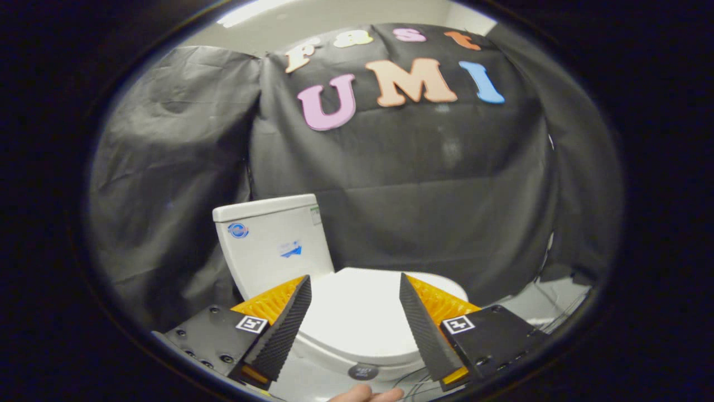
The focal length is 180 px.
**Question:** Hey, which is nearer the camera, the white tank located at 273,243 or the spot at 422,220? Answer in a sentence.
**Answer:** From the camera's viewpoint, the closer of the white tank located at 273,243 and the spot at 422,220 is the white tank located at 273,243.

**Question:** Estimate the distance from the camera to the spot at 500,244. Answer in a sentence.
**Answer:** In camera coordinates, the spot at 500,244 has a depth of 636 mm.

**Question:** Need to know if the spot at 241,307 is further from the camera than the spot at 380,144. (yes/no)
**Answer:** no

**Question:** What's the as-the-crow-flies distance from the white tank located at 273,243 to the spot at 251,157? Answer in a sentence.
**Answer:** As the crow flies, the white tank located at 273,243 to the spot at 251,157 is 616 mm.

**Question:** What's the distance from my viewpoint to the spot at 320,153? Answer in a sentence.
**Answer:** The range from the camera to the spot at 320,153 is 758 mm.

**Question:** Guess how far the spot at 251,157 is from the lens. Answer in a sentence.
**Answer:** The distance between the lens and the spot at 251,157 is 782 mm.

**Question:** does the spot at 293,94 sit further than 1700 mm away from the lens
(yes/no)
**Answer:** no

